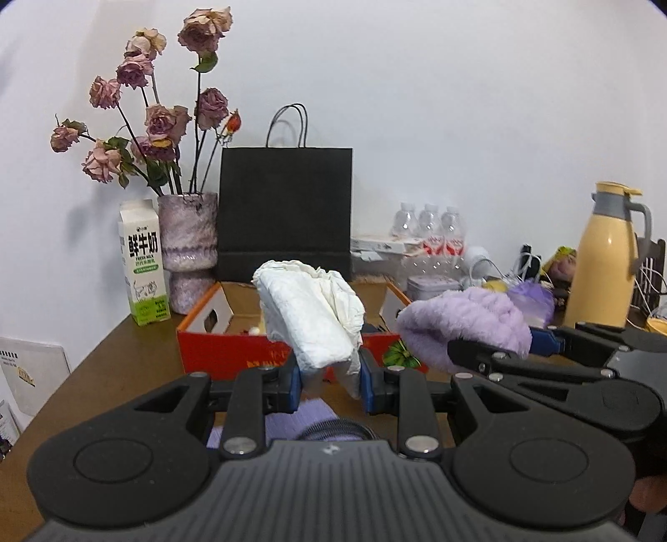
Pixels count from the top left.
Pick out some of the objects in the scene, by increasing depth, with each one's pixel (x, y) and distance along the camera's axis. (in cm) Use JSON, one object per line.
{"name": "purple cloth", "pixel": [426, 327], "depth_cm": 20.5}
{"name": "dried pink rose", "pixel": [132, 72], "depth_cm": 31.9}
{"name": "red cardboard box", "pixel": [214, 339], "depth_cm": 34.8}
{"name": "dried pink rose", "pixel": [104, 94], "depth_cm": 36.7}
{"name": "dried pink rose", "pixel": [99, 164], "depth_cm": 37.3}
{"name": "dried pink rose", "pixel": [162, 123], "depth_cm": 38.9}
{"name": "dried pink rose", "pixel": [145, 148], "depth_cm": 40.7}
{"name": "dried pink rose", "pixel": [213, 109], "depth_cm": 42.3}
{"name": "milk carton", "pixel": [139, 232], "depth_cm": 48.1}
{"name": "purple plastic bag", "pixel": [535, 302], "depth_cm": 52.2}
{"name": "stone flower vase", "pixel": [188, 226], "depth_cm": 52.6}
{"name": "black paper bag", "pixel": [276, 204], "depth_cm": 56.0}
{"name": "clear plastic bottle", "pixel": [406, 224], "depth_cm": 69.8}
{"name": "clear plastic bottle", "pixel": [453, 225], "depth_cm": 71.1}
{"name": "clear plastic bottle", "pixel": [431, 232], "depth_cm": 71.4}

